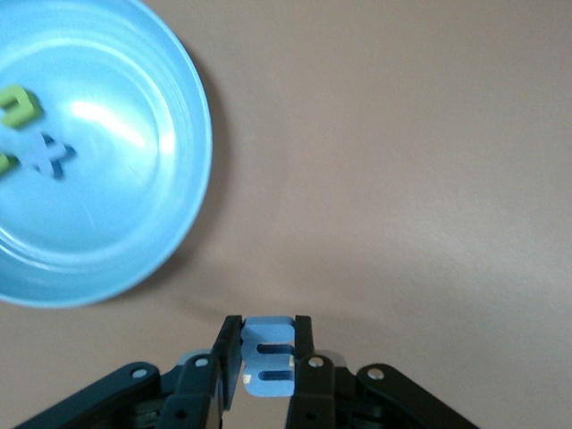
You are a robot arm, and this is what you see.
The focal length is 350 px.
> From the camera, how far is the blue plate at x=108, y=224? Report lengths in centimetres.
22.7
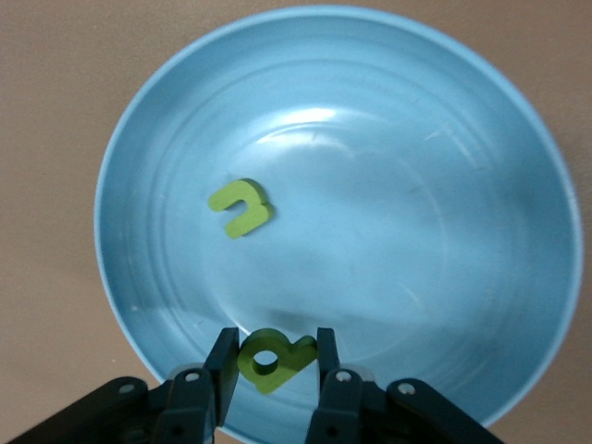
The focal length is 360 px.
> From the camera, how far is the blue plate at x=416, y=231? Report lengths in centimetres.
15.5
